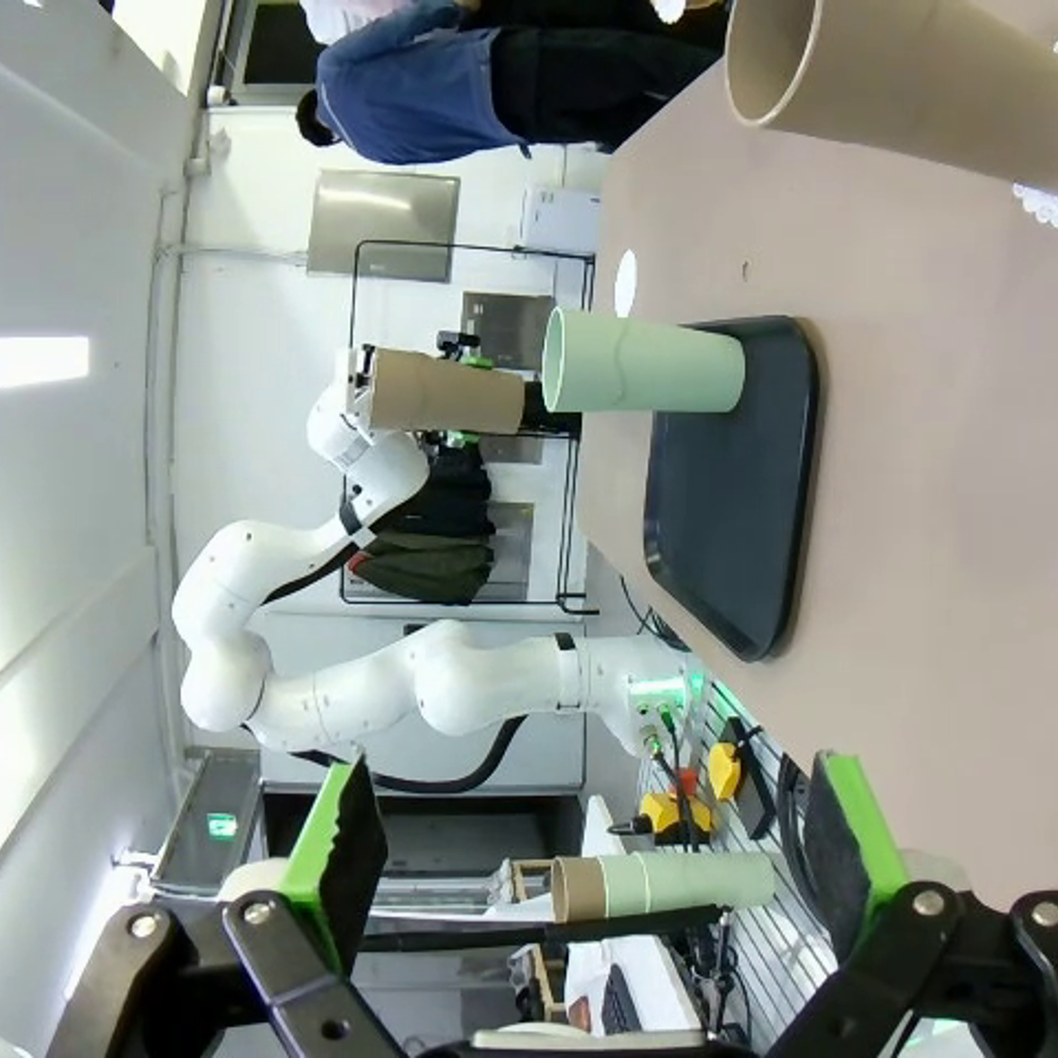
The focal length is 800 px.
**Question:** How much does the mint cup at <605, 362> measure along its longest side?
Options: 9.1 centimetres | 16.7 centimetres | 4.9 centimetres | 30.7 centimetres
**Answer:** 16.7 centimetres

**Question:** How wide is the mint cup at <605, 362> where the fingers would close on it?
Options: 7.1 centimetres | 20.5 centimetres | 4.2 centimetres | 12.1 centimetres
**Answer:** 7.1 centimetres

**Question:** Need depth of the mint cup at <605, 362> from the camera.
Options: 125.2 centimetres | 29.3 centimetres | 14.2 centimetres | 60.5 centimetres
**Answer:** 60.5 centimetres

